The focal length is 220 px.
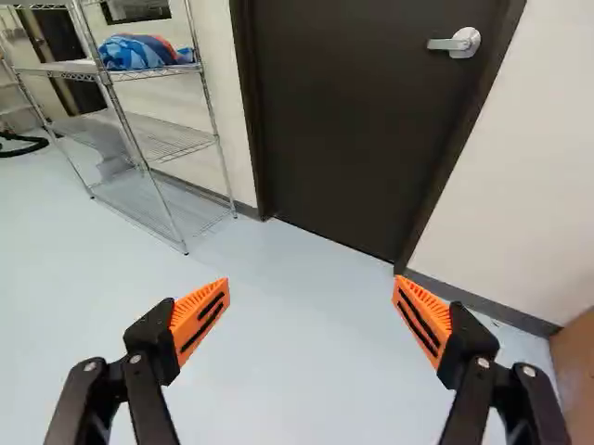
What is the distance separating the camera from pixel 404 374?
0.825 m

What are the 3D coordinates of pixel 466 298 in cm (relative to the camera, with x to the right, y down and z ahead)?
(78.8, 32.7, 107.4)

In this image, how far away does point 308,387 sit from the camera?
2.552ft

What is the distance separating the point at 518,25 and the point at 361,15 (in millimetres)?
453

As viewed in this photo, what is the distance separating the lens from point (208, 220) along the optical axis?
1.464 m

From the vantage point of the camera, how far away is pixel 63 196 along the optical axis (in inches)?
64.92

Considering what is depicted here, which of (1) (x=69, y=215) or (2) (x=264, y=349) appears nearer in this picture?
(2) (x=264, y=349)

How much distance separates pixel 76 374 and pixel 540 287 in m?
1.344

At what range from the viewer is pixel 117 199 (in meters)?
1.622

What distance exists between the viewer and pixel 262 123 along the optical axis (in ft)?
3.861

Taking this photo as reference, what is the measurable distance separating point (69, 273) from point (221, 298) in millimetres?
1479

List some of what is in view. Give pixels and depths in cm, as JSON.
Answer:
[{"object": "dark door", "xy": [343, 121], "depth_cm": 96.3}]

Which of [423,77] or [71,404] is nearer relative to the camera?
[71,404]

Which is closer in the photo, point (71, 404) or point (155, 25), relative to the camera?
point (71, 404)

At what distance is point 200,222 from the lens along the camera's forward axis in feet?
4.747

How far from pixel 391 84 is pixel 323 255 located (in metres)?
0.844

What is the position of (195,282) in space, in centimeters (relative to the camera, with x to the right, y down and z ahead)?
(-54.1, 24.8, 109.1)

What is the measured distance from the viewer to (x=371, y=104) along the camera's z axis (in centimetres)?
86.9
